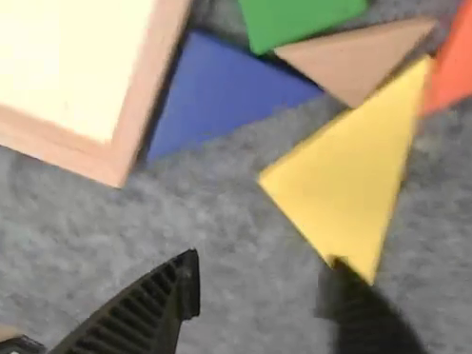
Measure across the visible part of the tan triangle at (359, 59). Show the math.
Real span ≈ 2.2 cm
Endpoints: (353, 30), (367, 97)
Apparent span = √((367 − 353)² + (97 − 30)²) = 68 px
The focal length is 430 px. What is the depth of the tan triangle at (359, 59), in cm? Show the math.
Depth = focal length × real span / apparent span = 430 × 2.2 / 68 = 13.9 cm
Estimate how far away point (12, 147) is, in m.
0.156
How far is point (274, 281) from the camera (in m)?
0.188
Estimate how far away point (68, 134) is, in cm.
15.5
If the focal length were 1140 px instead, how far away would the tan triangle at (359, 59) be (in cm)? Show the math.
Depth = focal length × real span / apparent span = 1140 × 2.2 / 68 = 36.9 cm
